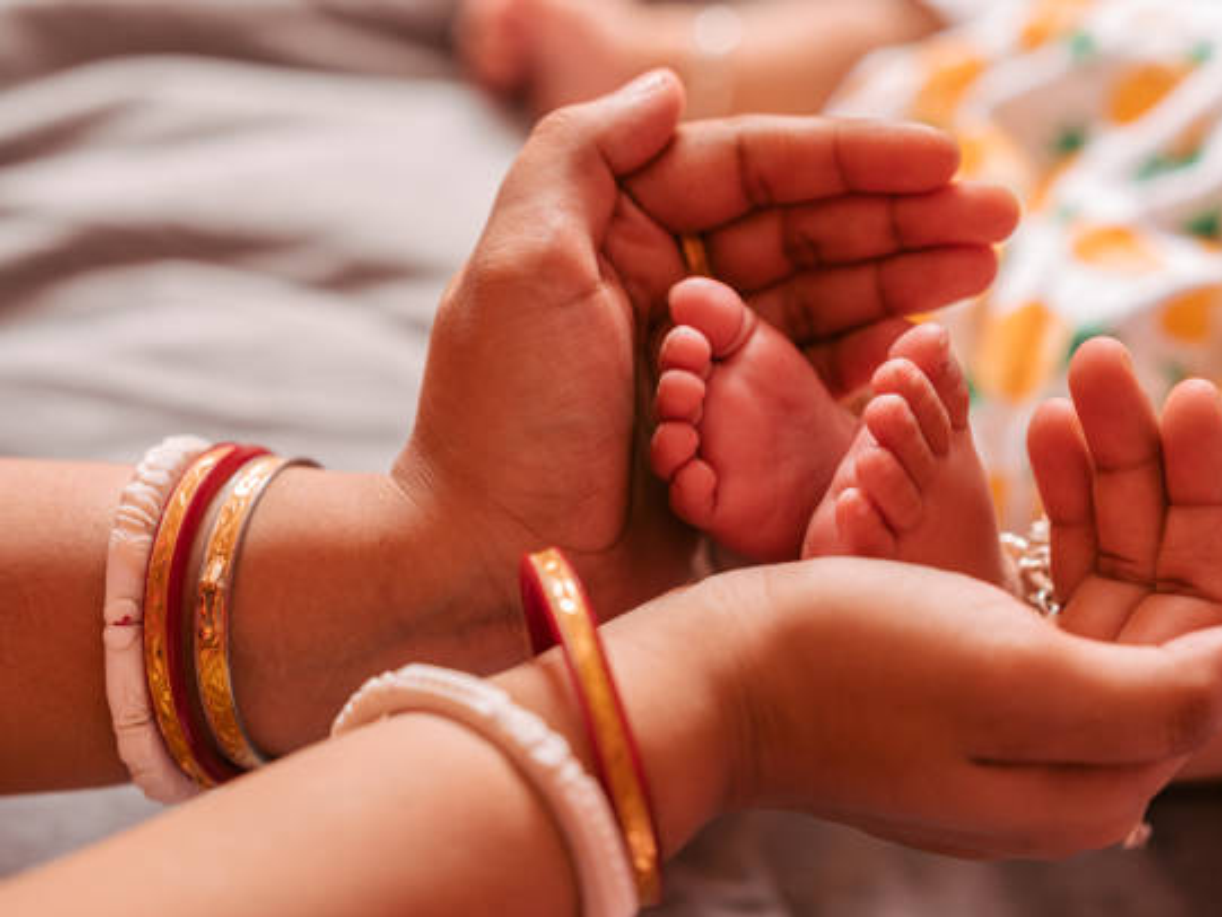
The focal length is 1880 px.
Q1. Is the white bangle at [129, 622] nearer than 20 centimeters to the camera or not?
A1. no

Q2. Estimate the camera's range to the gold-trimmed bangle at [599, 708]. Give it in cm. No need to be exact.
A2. 32 centimeters

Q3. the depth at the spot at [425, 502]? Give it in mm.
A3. 398 millimeters

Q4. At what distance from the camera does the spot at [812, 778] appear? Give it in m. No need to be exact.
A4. 0.34 meters

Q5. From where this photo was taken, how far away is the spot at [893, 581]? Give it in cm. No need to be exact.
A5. 34 centimeters

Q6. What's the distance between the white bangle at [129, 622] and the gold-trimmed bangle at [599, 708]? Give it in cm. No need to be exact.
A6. 11 centimeters

